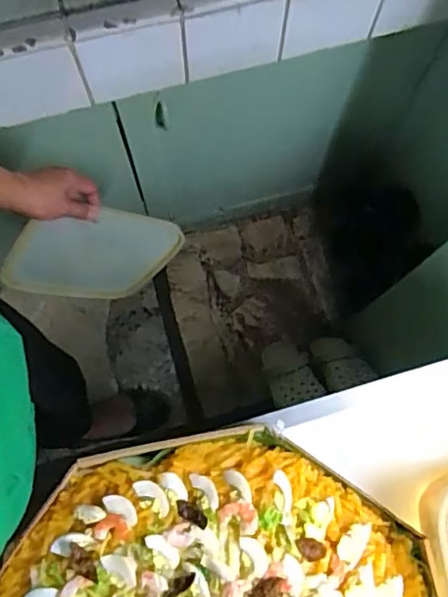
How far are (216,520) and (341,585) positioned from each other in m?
0.12

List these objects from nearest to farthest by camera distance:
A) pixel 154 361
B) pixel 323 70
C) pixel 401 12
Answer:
pixel 401 12, pixel 323 70, pixel 154 361

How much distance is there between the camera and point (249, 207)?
135.5 centimetres

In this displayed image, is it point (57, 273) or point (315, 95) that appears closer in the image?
point (57, 273)

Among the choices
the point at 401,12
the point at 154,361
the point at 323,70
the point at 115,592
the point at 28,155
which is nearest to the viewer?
the point at 115,592

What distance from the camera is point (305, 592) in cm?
49.0

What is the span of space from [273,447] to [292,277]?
86.3 cm

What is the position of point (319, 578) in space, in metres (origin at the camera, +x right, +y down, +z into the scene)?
(0.080, 0.237, 0.496)

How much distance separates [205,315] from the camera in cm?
133.4

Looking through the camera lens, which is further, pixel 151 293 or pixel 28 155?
pixel 151 293

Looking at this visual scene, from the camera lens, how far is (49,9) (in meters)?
0.58

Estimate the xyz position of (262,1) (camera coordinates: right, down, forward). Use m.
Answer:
(0.038, -0.296, 0.583)

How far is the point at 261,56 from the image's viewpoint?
66.1 cm

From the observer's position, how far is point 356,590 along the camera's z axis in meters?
0.49

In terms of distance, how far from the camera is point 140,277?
0.85 m

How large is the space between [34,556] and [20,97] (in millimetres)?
462

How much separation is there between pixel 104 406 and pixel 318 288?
55.7 cm

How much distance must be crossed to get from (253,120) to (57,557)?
75.5cm

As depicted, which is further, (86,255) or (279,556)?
(86,255)

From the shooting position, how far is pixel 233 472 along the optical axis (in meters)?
0.51

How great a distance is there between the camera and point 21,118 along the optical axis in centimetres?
66.2

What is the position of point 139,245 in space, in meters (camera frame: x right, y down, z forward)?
(-0.112, -0.070, 0.775)

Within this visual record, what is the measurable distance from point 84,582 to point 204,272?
0.92m
